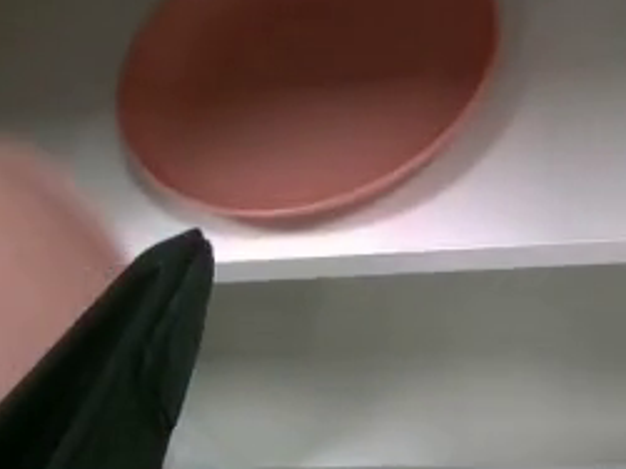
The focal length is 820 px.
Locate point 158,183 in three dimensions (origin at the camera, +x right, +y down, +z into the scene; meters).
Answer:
(-0.056, -0.019, 0.325)

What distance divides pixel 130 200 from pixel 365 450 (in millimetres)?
278

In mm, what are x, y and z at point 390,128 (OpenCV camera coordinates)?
(29, -39, 304)

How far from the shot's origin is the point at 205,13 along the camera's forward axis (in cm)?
37.0

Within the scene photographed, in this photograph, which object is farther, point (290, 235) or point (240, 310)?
point (240, 310)

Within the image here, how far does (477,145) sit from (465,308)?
0.283 meters

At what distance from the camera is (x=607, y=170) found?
0.910 ft

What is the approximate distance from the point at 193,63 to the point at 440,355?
286 mm

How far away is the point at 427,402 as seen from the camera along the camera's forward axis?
21.41 inches

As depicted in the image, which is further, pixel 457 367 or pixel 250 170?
pixel 457 367

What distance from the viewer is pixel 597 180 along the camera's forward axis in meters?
0.277

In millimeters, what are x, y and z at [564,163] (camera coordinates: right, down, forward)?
(91, -26, 285)

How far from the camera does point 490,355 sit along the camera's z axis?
543 mm

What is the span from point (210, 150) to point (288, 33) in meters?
0.063

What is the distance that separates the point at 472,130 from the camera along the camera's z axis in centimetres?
30.5

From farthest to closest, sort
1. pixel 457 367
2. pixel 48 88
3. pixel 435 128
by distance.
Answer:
pixel 457 367 > pixel 48 88 > pixel 435 128

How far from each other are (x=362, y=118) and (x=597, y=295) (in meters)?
0.295

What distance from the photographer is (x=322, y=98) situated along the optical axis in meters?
0.327

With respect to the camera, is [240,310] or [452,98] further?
[240,310]

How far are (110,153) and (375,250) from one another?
0.423ft

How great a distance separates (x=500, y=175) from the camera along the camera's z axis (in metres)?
0.292

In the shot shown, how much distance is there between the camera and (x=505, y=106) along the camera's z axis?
30.6 centimetres

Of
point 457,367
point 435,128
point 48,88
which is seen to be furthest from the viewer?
point 457,367
